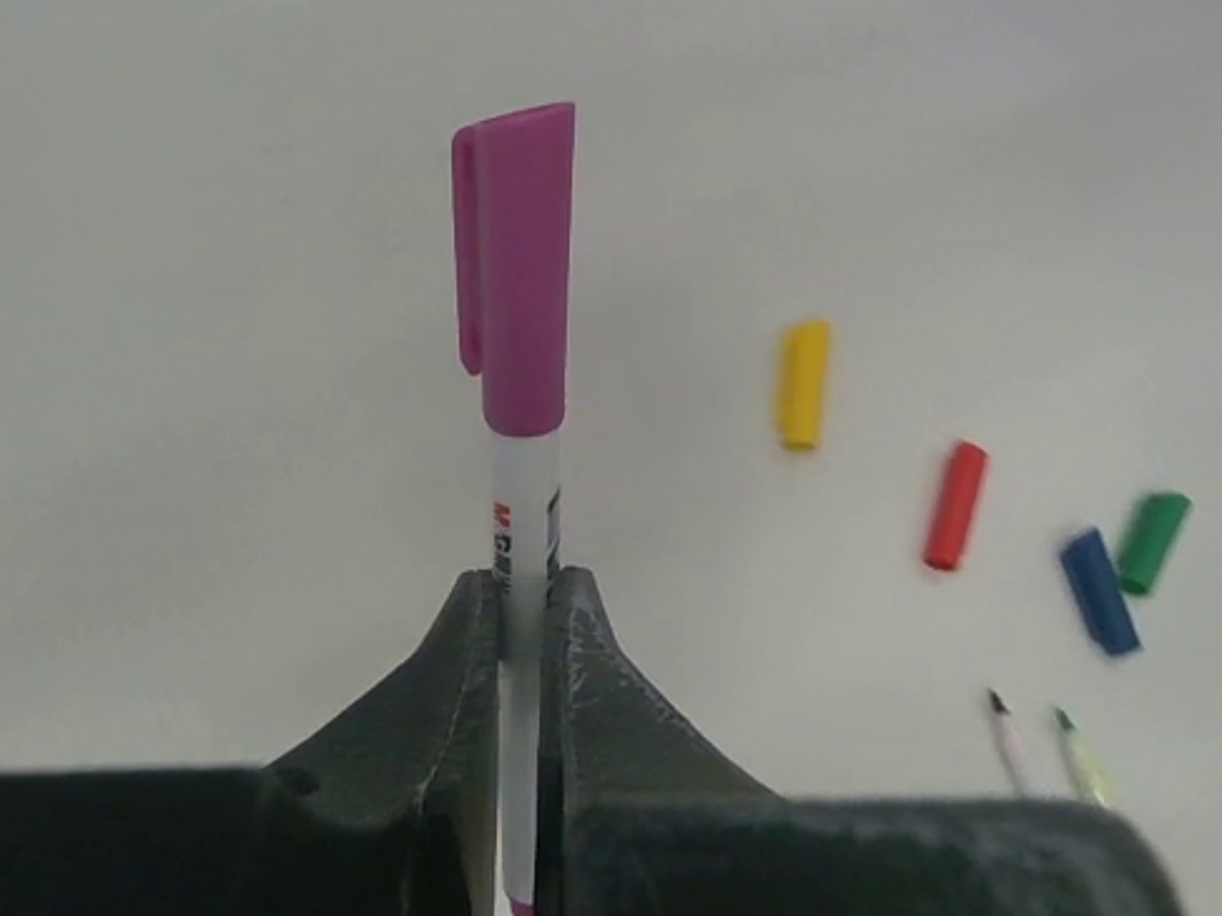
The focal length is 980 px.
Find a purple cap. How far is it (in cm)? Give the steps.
Pixel: (513, 156)
Endpoints: (513, 114), (513, 435)
Span in pixels = 435 - 114 = 321 px
Physical span ≈ 3.9 cm
Depth = focal length × physical span / span in pixels = 980 × 3.9 / 321 = 11.9 cm
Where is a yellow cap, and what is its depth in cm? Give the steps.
Pixel: (809, 337)
Endpoints: (797, 447), (808, 322)
Span in pixels = √((808 - 797)² + (447 - 322)²) = 125 px
Physical span ≈ 4.1 cm
Depth = focal length × physical span / span in pixels = 980 × 4.1 / 125 = 32.1 cm
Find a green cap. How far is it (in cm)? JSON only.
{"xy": [1142, 550], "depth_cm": 33.3}
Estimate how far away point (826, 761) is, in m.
0.28
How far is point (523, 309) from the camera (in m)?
0.12
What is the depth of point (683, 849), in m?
0.03
